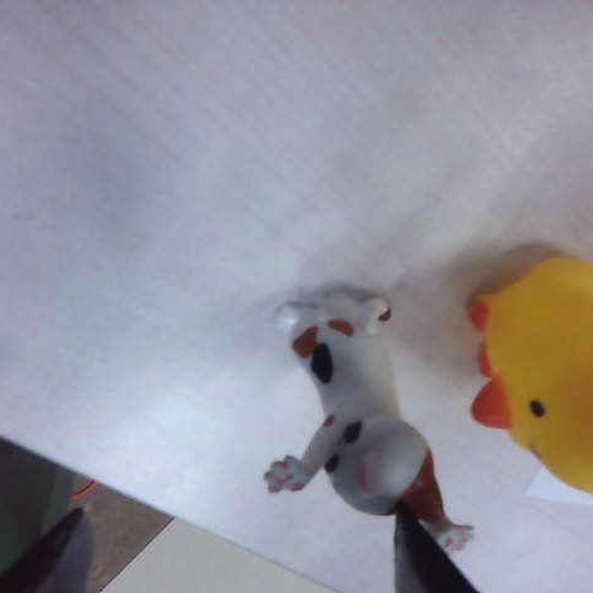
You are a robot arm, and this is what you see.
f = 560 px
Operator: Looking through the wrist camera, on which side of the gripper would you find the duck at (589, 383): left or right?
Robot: right
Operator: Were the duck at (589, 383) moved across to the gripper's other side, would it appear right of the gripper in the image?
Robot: no
